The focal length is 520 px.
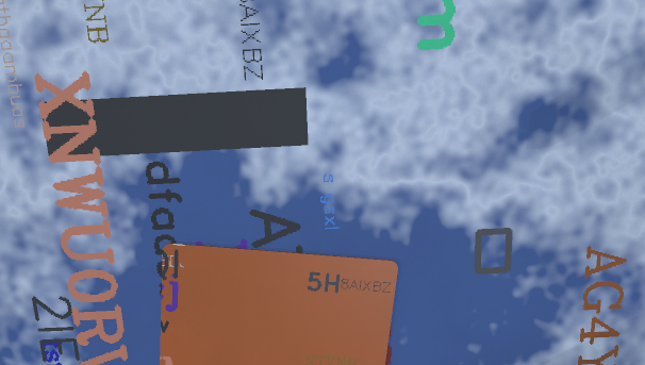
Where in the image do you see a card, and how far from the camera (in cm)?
[275, 317], 19.2 cm

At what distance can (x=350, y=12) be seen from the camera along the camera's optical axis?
0.176 meters

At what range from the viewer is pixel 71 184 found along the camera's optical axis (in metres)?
0.180

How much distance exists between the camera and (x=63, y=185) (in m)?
0.180

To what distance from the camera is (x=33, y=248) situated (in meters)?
0.183

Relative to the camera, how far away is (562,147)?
0.188 metres

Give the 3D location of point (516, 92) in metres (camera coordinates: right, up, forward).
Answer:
(0.065, 0.030, 0.183)

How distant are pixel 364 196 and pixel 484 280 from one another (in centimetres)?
5.5

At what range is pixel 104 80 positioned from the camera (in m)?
0.175

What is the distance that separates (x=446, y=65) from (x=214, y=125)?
0.081m

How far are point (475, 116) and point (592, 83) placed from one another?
40 millimetres

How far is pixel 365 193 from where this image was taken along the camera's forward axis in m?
0.187

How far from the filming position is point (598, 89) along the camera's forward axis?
0.606ft

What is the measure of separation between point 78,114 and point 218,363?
10.4 cm

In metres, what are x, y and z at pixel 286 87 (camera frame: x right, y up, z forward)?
(-0.012, 0.032, 0.179)
